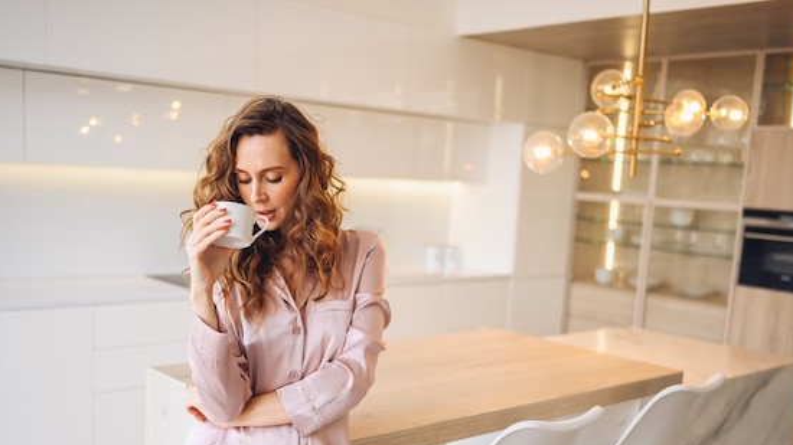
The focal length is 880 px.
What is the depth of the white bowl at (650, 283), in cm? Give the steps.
Endpoints: (627, 282), (662, 283)
Real size ≈ 21.2 cm
Apparent size = √((662 − 627)² + (283 − 282)²) = 35 px
Depth = focal length × real size / apparent size = 880 × 21.2 / 35 = 533.0 cm
